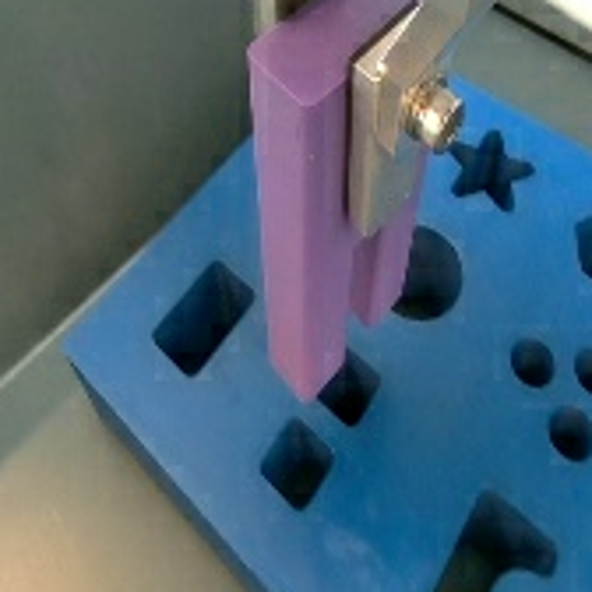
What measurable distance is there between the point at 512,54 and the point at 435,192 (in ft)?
0.598

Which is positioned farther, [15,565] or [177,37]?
[177,37]

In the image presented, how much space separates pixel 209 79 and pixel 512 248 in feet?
0.637

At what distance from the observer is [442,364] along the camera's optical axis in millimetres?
232

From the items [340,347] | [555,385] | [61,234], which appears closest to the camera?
[340,347]

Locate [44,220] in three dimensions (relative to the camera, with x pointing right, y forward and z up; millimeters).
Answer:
(-133, 292, 30)

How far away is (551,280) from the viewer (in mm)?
248

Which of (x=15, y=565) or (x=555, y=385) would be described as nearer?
(x=555, y=385)

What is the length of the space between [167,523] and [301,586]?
8.8 cm

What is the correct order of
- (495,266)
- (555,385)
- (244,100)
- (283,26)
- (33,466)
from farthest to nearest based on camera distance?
1. (244,100)
2. (33,466)
3. (495,266)
4. (555,385)
5. (283,26)

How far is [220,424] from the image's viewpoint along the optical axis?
22.6cm

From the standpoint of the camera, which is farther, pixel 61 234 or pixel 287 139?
pixel 61 234

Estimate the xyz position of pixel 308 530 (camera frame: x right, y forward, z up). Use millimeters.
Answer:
(5, 205, -65)

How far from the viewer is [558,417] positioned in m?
0.223

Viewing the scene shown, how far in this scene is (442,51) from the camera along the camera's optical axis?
0.106 meters

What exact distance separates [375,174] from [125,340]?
155 millimetres

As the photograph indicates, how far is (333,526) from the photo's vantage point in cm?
20.5

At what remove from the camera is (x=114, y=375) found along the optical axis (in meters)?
0.239

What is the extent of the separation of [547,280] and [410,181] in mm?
137

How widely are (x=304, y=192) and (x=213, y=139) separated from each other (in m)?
0.236

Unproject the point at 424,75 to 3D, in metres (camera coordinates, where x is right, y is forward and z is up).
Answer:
(0.026, 0.107, 0.033)

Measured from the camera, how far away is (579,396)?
0.726 feet

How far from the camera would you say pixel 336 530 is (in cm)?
20.4
